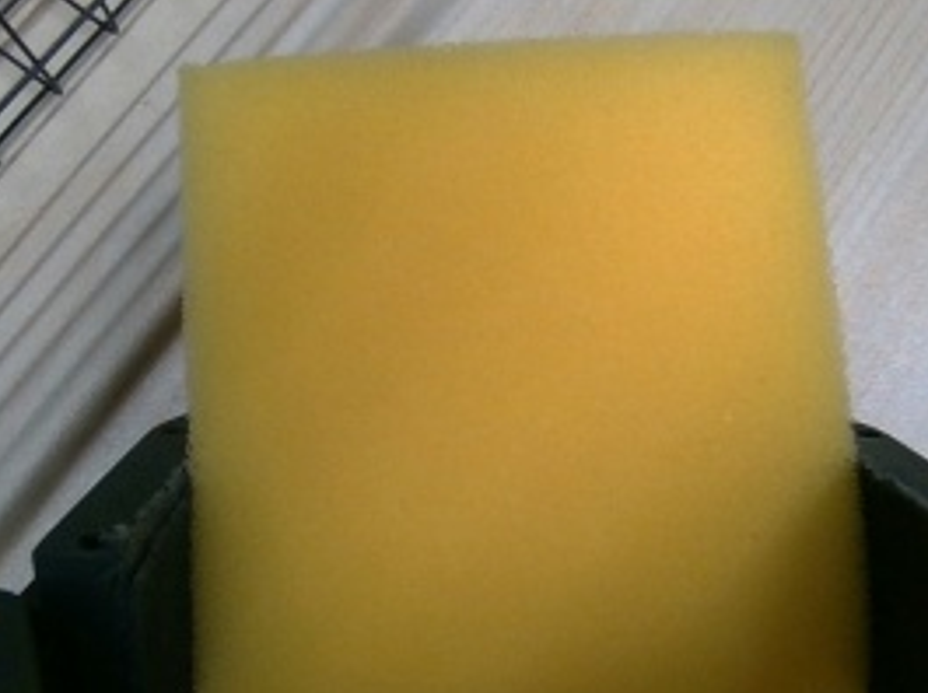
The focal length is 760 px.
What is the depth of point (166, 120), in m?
0.12
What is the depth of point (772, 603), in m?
0.08
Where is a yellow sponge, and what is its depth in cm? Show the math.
Pixel: (506, 418)
Edges: (194, 446), (845, 426)
Size in the image = √((845 − 194)² + (446 − 426)²) = 651 px
Physical size ≈ 6.8 cm
Depth = focal length × physical size ÷ size in the image = 760 × 6.8 ÷ 651 = 7.9 cm
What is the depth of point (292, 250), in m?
0.08
